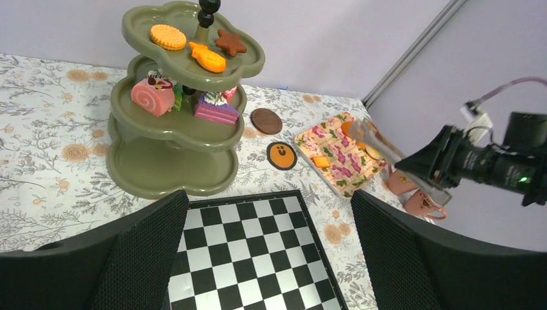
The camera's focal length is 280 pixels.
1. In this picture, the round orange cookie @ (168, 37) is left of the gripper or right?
left
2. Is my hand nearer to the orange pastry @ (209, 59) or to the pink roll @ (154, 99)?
the orange pastry
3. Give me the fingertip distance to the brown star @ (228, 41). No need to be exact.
34 cm
